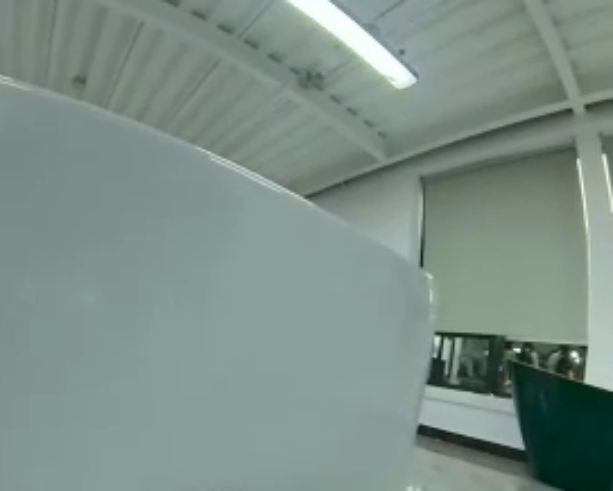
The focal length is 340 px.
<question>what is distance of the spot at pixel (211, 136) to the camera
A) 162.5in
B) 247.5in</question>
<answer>A</answer>
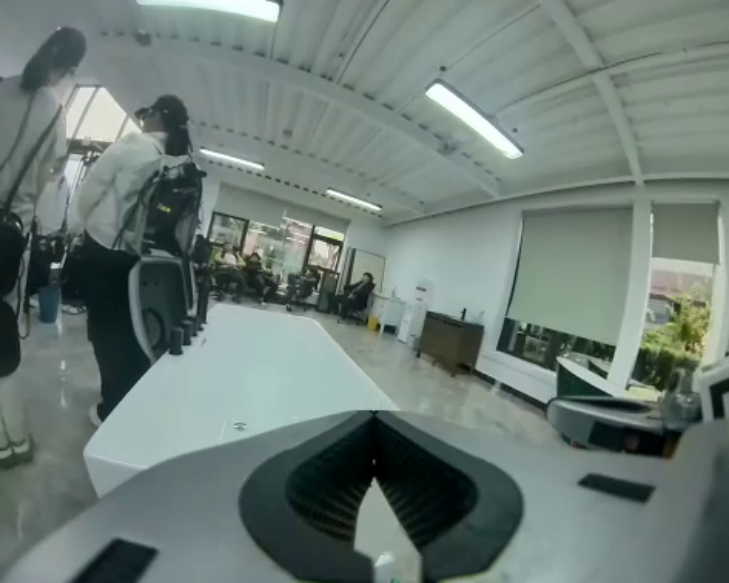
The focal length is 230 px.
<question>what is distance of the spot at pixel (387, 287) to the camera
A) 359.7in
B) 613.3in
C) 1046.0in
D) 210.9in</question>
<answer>D</answer>
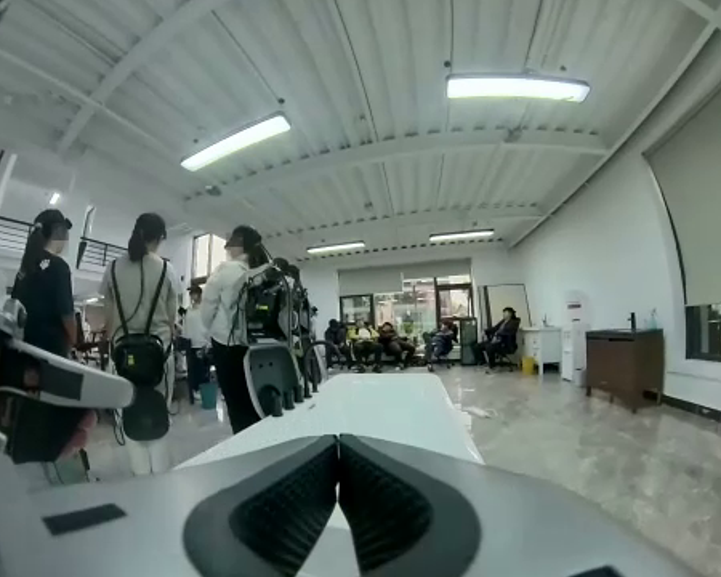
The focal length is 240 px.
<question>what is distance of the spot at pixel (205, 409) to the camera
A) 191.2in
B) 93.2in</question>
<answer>B</answer>
